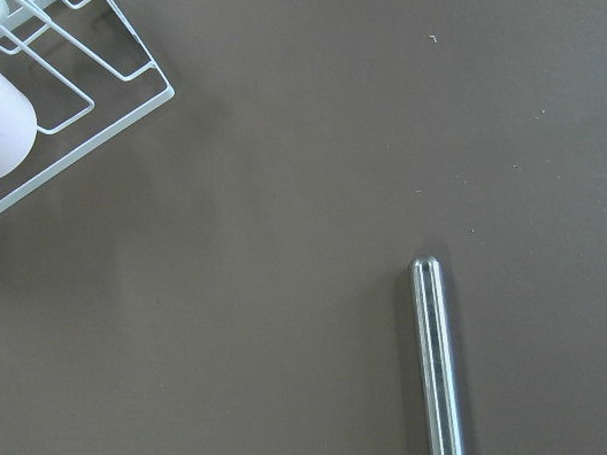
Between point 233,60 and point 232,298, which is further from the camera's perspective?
point 233,60

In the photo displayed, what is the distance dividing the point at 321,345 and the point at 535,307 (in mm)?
159

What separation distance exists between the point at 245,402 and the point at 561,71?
0.35 m

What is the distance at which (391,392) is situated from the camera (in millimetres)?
389

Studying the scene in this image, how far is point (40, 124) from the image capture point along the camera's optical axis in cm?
43.0

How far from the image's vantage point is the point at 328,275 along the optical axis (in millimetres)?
403

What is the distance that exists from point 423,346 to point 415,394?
0.04 meters

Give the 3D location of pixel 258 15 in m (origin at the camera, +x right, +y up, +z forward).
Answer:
(-0.037, 0.173, 0.435)

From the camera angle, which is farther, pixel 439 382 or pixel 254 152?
pixel 254 152

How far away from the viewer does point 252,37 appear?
433 mm

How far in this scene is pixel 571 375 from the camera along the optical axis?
0.39 m

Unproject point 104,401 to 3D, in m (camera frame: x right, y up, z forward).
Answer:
(-0.149, -0.130, 0.399)

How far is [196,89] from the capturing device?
429 millimetres

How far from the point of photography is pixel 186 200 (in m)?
0.42

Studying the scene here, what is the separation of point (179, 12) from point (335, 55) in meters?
0.13

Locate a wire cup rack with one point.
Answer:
[46, 69]

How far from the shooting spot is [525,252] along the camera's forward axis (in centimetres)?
39.8
